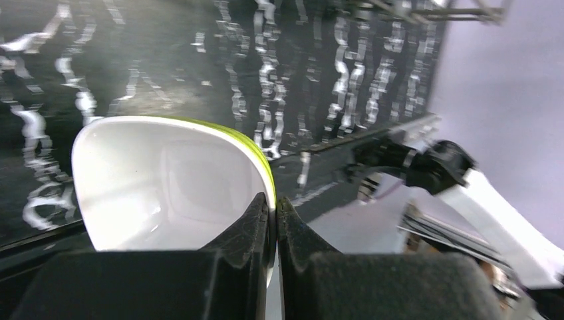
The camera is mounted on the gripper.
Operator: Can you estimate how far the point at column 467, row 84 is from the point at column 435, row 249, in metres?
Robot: 0.447
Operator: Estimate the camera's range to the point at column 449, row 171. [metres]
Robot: 0.449
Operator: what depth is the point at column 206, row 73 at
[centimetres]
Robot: 25.8
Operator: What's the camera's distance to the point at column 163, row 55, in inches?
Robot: 8.9
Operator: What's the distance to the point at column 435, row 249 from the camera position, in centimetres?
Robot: 80.3
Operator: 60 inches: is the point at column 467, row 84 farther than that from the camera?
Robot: no
